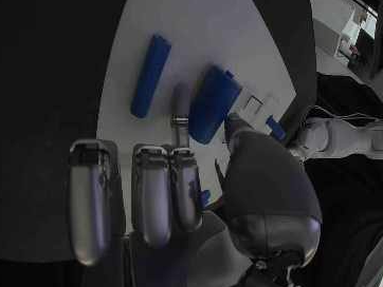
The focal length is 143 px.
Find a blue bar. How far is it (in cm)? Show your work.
Location: (149, 76)
Edge pixels: (136, 116), (162, 38)
Size in the image = sqrt((162 - 136)^2 + (116 - 38)^2) = 82 px
Actual size ≈ 5.1 cm
Distance = focal length * actual size / size in the image = 143 * 5.1 / 82 = 8.9 cm
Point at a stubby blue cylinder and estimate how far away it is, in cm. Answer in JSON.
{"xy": [212, 102], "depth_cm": 12.7}
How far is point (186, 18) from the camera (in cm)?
9.4
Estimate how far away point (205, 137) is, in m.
0.14
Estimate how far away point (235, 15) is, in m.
0.11
